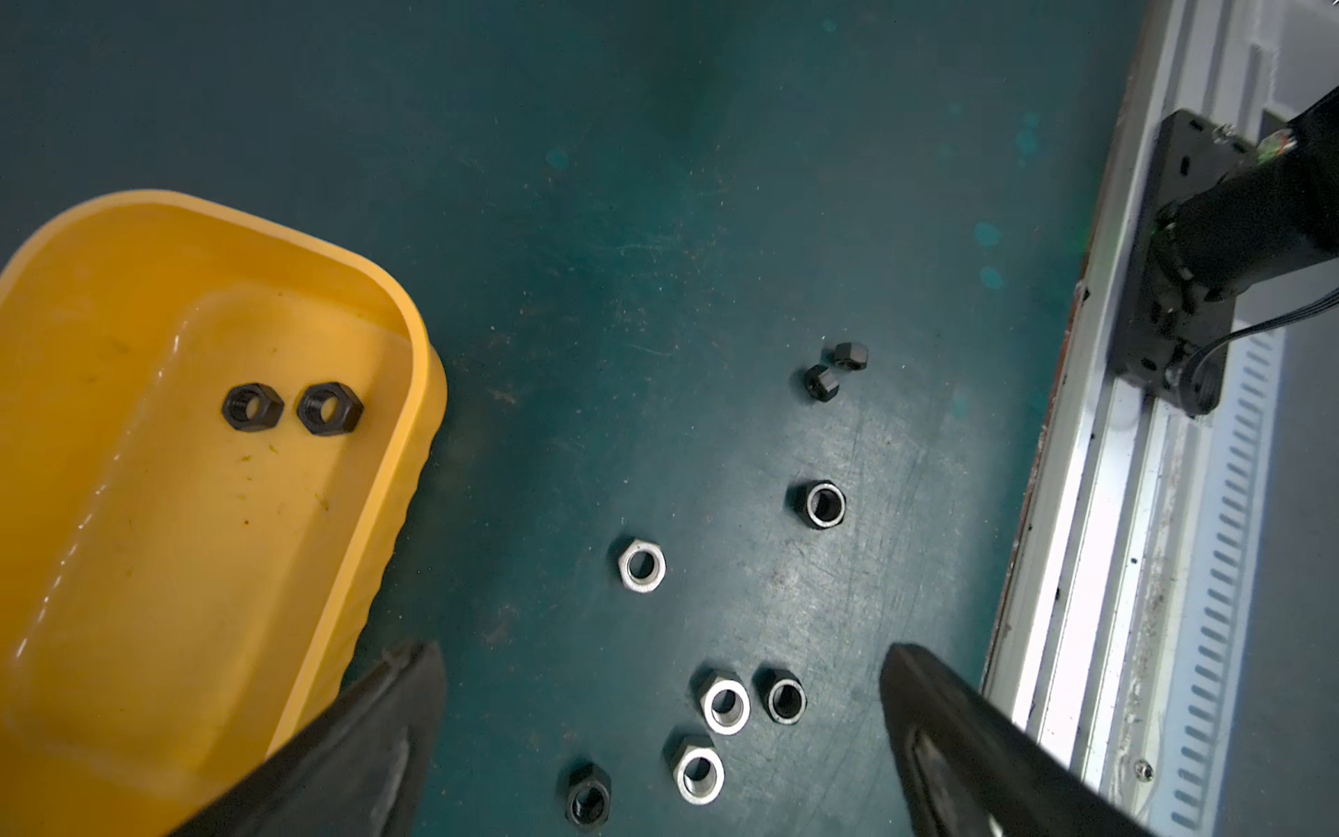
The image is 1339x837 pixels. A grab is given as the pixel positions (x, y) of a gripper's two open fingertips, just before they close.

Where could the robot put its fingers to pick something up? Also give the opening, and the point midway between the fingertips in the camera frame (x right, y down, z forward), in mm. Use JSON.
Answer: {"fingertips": [[653, 787], [736, 744]], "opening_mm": 45, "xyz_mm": [17, 169, 235]}

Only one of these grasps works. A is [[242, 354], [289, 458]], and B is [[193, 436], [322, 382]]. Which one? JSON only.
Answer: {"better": "A", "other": "blocked"}

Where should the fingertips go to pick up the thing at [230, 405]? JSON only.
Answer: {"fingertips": [[241, 458], [275, 362]]}

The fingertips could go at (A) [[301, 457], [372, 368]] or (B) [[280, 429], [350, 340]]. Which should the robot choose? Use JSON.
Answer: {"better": "A", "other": "slips"}

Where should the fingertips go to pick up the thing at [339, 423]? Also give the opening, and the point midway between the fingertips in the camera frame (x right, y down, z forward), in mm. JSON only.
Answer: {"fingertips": [[318, 459], [354, 364]], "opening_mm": 48, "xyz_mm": [-167, 3, 241]}

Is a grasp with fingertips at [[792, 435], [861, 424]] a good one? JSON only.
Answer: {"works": false, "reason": "misses"}

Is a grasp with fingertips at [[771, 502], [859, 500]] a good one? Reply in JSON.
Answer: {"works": true}

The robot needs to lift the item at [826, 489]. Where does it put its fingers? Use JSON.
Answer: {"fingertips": [[815, 551], [817, 464]]}

